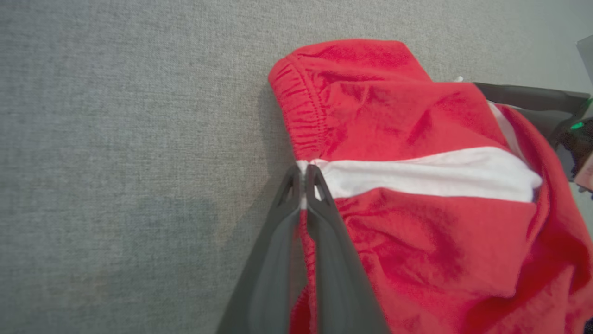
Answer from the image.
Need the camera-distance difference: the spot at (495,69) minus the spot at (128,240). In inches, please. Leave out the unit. 5.2
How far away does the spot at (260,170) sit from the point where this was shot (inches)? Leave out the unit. 5.0
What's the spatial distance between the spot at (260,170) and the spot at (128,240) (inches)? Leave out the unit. 2.8
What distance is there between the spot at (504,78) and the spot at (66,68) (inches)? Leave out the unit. 14.5
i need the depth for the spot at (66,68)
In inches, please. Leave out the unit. 4.0
